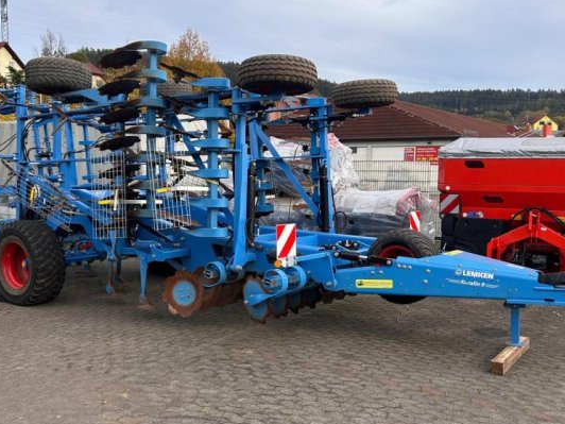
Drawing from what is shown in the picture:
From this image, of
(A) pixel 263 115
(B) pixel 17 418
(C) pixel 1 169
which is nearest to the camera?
(B) pixel 17 418

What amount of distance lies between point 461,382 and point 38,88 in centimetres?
564

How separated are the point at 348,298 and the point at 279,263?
7.85 feet

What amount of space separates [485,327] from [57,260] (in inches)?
191

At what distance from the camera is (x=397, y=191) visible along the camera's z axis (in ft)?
35.4

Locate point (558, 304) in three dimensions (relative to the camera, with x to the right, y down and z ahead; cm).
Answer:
(219, 73, 496)

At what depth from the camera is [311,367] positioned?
5.18 m

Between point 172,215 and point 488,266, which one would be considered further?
point 172,215

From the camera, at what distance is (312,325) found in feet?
21.6

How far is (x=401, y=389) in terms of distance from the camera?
15.2 feet

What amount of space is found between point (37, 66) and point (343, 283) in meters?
4.33

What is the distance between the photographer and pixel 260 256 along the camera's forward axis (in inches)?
248

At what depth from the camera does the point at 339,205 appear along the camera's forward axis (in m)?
10.7

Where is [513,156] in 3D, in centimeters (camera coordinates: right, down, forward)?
(313, -75, 854)

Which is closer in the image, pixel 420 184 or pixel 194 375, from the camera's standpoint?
pixel 194 375

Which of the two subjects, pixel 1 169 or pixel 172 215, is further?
pixel 1 169

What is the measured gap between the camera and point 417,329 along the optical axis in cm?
643

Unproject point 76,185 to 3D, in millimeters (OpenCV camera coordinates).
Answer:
(-2586, -332, 8016)

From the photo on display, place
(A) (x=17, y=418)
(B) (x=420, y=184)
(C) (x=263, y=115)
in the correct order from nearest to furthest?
1. (A) (x=17, y=418)
2. (C) (x=263, y=115)
3. (B) (x=420, y=184)

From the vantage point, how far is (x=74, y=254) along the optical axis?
25.3ft

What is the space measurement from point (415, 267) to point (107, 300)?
4242mm

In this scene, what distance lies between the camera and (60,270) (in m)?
7.38

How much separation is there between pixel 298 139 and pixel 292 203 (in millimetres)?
1875
